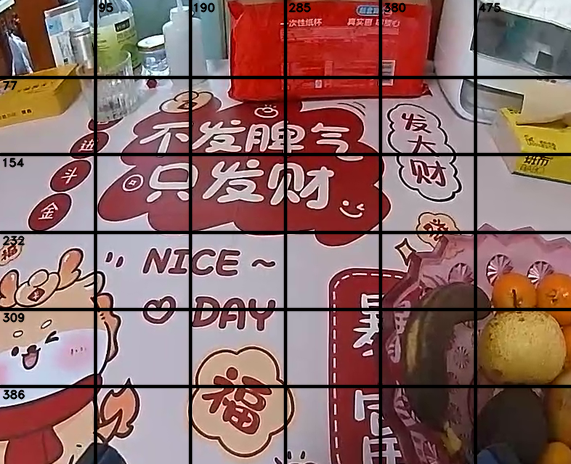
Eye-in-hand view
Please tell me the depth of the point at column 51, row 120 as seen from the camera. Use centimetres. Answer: 64.1 centimeters
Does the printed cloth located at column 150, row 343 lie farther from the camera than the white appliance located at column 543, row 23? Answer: No
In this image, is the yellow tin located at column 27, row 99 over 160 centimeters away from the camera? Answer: No
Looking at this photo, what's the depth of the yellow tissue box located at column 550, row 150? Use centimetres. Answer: 49.5 centimeters
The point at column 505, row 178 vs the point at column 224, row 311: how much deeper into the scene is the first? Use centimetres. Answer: 14.5 centimeters
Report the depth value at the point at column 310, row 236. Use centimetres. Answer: 44.0 centimeters
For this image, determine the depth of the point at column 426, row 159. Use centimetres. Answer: 53.9 centimeters
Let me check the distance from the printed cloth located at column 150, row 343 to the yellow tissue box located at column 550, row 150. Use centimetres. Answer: 51.3 centimeters
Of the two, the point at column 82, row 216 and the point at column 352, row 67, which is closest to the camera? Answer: The point at column 82, row 216
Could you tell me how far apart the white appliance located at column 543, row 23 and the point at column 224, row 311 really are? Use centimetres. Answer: 54.1 centimeters
